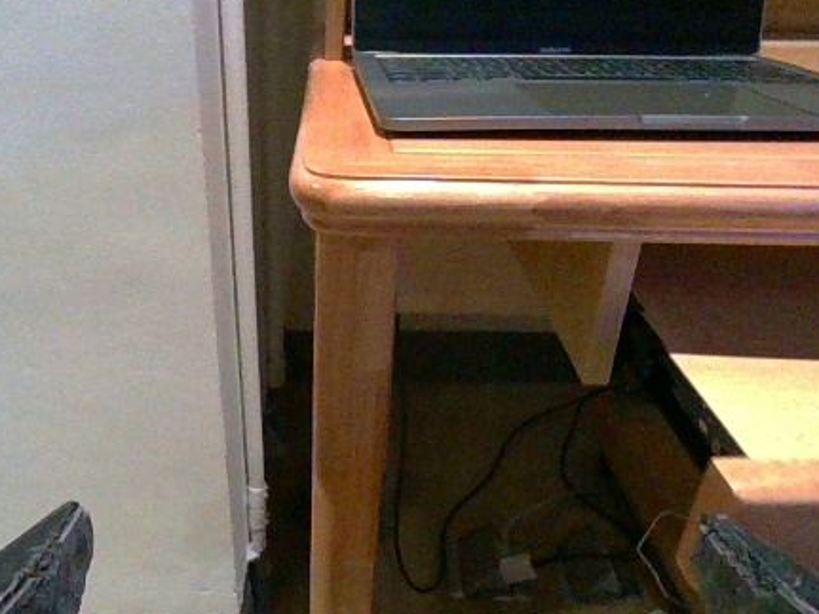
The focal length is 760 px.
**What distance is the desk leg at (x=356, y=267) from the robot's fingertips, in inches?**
That's about 9.6 inches.

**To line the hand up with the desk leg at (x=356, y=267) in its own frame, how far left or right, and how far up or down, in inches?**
You'd move 0.2 inches to the right and 2.2 inches down.

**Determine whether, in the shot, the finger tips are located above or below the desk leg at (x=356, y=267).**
The finger tips appear below the desk leg at (x=356, y=267) in the shot.

